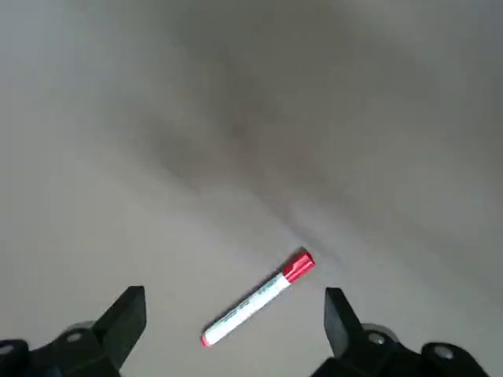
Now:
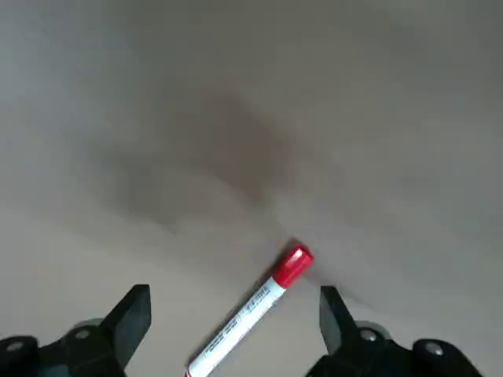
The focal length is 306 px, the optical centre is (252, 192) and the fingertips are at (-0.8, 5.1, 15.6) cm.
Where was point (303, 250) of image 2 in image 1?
[309, 256]
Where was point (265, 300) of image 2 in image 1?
[273, 289]
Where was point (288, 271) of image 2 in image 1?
[294, 270]
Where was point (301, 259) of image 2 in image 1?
[306, 263]
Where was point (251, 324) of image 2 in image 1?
[261, 305]
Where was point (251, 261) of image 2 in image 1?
[263, 256]
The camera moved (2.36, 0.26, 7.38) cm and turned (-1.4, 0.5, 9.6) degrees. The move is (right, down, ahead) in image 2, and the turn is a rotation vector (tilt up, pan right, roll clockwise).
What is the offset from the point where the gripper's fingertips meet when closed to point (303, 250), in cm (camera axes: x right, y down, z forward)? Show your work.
Same point in image 1: (309, 256)
Lens distortion: small
Corrected for the turn = (309, 256) rotated by (1.4, -0.5, -9.6) degrees = (315, 238)
Parallax in x = 315 - 303 = 12 px
Pixels from centre = 315 - 252 = 63 px
Depth = (focal length * move right - pixels from centre * move ahead) / parallax = (306 * 2.36 - 63 * 7.38) / 12 = (722.16 - 464.94) / 12 = 257.22 / 12 = 21.4 cm
Right of the camera = (x - centre x) * depth / focal length = (303 - 252) * 21.4 / 306 = 3.6 cm
Down from the camera = (y - centre y) * depth / focal length = (250 - 192) * 21.4 / 306 = 4.1 cm
Offset = (right, down, depth) - fingertips = (3.6, 4.1, 21.4) - (-0.8, 5.1, 15.6) = (4.4, -1.0, 5.8) cm
Between the fingers? no
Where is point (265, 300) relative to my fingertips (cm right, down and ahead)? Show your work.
Same point in image 1: (273, 289)
Lens distortion: small
Corrected for the turn = (273, 289) rotated by (1.4, -0.5, -9.6) degrees = (285, 276)
Parallax in y = 276 - 300 = -24 px
Pixels from centre = 276 - 192 = 84 px
Depth = (focal length * move down - pixels from centre * move ahead) / parallax = (306 * 0.26 - 84 * 7.38) / (-24) = (79.56 - 619.92) / (-24) = -540.36 / (-24) = 22.5 cm
Right of the camera = (x - centre x) * depth / focal length = (265 - 252) * 22.5 / 306 = 1.0 cm
Down from the camera = (y - centre y) * depth / focal length = (300 - 192) * 22.5 / 306 = 7.9 cm
Offset = (right, down, depth) - fingertips = (1.0, 7.9, 22.5) - (-0.8, 5.1, 15.6) = (1.8, 2.8, 6.9) cm
Between the fingers? no
